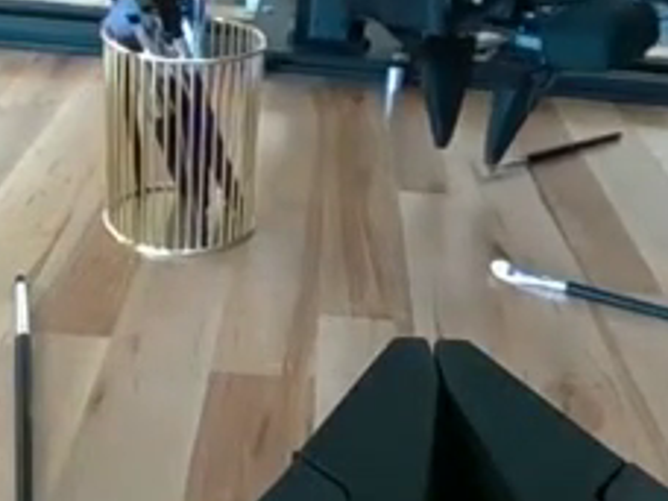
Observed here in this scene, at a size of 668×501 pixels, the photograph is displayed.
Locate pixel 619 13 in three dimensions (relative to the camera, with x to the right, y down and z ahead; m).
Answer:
(0.150, -0.124, 0.490)

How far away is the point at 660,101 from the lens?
0.758 m

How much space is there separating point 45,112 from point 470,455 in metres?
0.592

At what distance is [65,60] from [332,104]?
0.688 ft

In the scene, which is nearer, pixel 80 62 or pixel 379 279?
pixel 379 279

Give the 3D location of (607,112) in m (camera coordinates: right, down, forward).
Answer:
(0.212, -0.107, 0.728)

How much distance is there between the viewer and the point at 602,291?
18.60 inches

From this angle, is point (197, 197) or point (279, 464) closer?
point (279, 464)

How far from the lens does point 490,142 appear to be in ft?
1.873

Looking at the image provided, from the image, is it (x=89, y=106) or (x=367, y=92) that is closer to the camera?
(x=89, y=106)

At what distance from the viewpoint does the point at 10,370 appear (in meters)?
0.384

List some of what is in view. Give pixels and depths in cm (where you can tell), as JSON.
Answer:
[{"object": "small clear cup", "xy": [183, 130]}, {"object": "dark brush", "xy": [572, 142], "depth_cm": 66.2}]

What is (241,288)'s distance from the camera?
1.488 feet

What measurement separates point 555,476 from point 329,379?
1.079 feet

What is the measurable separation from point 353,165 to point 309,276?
0.465 feet

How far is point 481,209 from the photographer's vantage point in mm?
552

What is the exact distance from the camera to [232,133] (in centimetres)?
46.1

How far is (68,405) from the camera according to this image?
0.369 m
